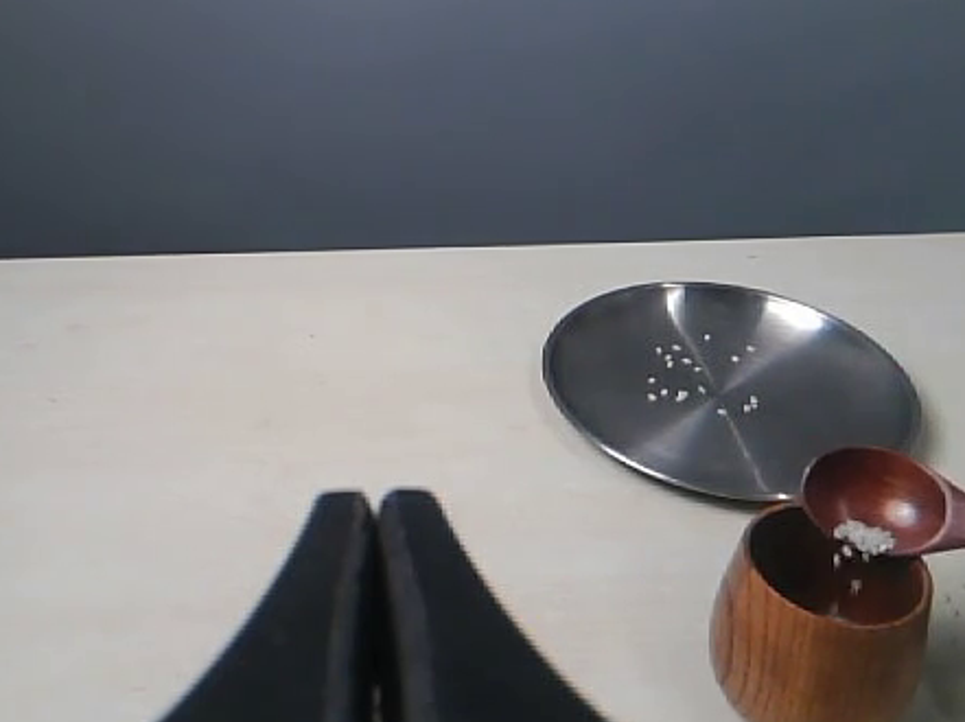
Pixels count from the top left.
**Check the distance from my fingertips to the spoon.
a) 37 centimetres b) 24 centimetres c) 57 centimetres**
a)

